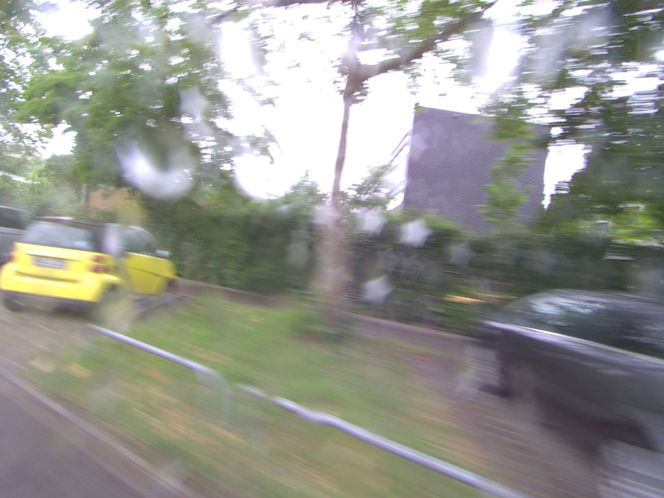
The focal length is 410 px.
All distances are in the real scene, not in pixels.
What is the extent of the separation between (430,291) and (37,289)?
7.03m

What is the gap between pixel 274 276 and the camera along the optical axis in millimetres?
11256

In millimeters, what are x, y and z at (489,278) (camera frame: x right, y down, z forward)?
(3132, 571, 8045)

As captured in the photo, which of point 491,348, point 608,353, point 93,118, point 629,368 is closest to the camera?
point 629,368

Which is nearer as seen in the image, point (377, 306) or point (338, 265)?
point (338, 265)

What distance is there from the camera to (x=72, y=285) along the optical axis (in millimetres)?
6079

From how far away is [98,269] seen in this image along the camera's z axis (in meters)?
6.18

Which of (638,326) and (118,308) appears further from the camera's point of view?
(118,308)

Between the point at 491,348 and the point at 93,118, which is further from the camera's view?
the point at 93,118

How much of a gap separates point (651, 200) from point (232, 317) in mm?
6552

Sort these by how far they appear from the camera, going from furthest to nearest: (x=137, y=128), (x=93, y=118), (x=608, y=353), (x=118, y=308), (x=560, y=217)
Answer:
(x=93, y=118)
(x=137, y=128)
(x=560, y=217)
(x=118, y=308)
(x=608, y=353)

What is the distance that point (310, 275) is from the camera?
421 inches

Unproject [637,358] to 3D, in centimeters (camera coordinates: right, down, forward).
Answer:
(209, 72, 271)

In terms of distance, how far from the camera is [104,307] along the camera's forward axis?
243 inches

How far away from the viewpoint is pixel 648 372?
2.57 m

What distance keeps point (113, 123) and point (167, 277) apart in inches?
223

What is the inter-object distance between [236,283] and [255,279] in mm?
694

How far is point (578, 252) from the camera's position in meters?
7.21

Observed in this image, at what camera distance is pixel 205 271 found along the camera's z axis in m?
13.0

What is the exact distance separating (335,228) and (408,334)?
291cm

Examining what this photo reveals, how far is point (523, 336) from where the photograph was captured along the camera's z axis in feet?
13.3

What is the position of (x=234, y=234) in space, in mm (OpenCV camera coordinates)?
(-2846, -412, 12076)

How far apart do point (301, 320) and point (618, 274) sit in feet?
18.2
